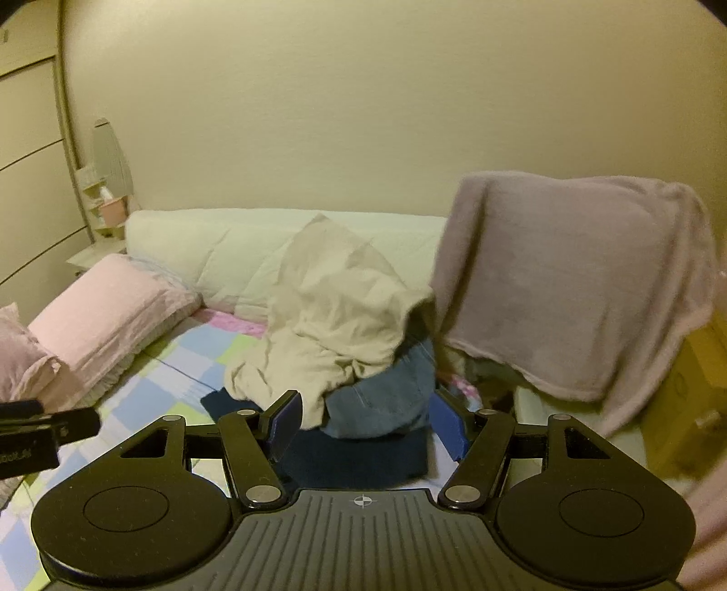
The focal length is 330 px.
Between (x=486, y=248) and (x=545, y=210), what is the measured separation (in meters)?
0.12

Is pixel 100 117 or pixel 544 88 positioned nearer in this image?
pixel 544 88

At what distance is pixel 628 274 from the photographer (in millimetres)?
423

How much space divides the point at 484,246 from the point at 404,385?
292mm

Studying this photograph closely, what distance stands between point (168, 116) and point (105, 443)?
1.15 meters

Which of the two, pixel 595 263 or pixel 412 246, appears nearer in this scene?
pixel 595 263

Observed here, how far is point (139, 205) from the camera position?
1.36m

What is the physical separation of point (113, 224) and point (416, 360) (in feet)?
5.48

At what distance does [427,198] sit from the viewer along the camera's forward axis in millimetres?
779

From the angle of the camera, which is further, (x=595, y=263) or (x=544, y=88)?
(x=544, y=88)

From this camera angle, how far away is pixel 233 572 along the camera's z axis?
1.50 inches

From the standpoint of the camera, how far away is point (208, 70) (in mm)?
820

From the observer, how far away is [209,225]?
962 millimetres

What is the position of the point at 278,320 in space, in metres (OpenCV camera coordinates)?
(-0.197, 0.010, 0.819)

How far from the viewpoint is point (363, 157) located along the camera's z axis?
2.602ft

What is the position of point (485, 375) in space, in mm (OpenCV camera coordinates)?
(263, 122, 675)

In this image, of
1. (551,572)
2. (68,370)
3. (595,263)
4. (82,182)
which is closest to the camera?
(551,572)

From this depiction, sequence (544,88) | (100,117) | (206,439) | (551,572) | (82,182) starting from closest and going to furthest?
(551,572), (206,439), (544,88), (100,117), (82,182)

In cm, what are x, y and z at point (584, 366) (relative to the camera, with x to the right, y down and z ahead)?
(38.8, 8.5, 49.3)

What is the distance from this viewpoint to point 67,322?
2.413 feet

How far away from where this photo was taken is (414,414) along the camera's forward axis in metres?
0.58

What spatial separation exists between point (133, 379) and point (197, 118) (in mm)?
881

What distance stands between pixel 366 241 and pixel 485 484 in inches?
27.83
